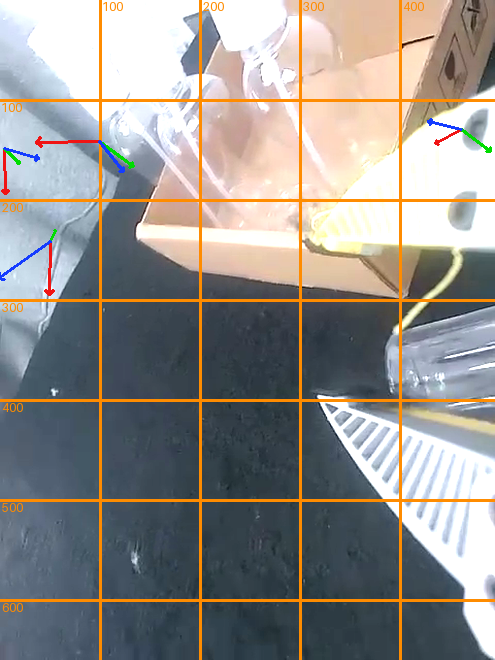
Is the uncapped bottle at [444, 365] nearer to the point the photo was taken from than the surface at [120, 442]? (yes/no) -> Yes.
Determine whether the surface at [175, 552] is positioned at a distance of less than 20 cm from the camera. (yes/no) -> No.
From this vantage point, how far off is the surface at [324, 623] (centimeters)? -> About 20.1 cm.
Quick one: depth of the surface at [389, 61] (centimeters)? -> About 27.0 cm.
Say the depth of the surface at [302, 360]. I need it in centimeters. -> About 25.0 cm.
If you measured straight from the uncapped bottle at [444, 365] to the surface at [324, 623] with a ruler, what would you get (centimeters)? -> About 12.5 cm.
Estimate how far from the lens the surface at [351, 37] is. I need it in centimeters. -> About 27.0 cm.
